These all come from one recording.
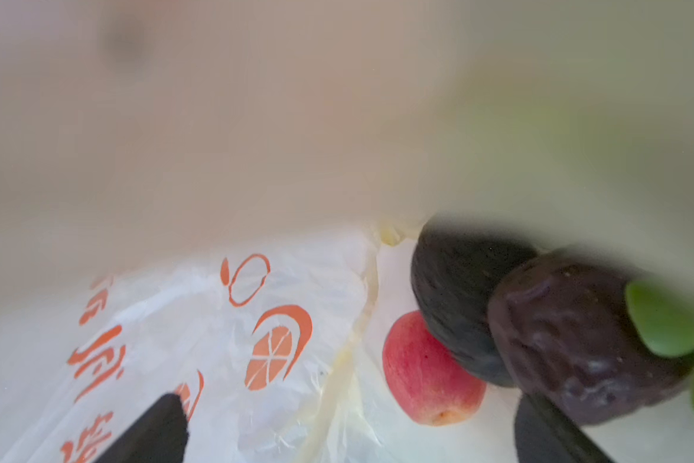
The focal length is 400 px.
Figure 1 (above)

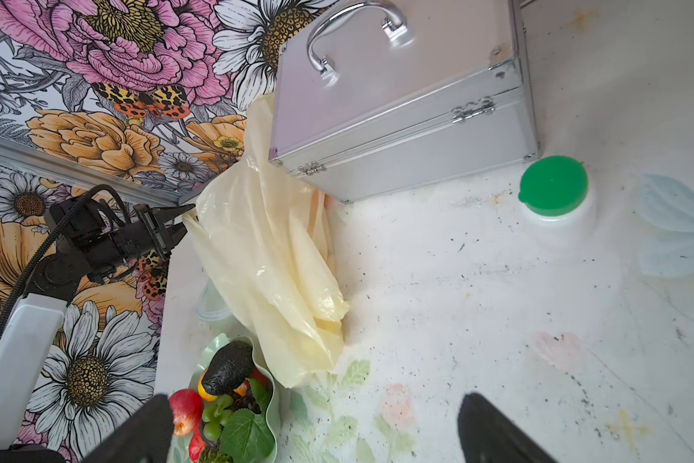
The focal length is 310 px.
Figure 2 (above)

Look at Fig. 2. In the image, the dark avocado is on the left.
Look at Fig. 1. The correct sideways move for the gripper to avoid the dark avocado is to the left.
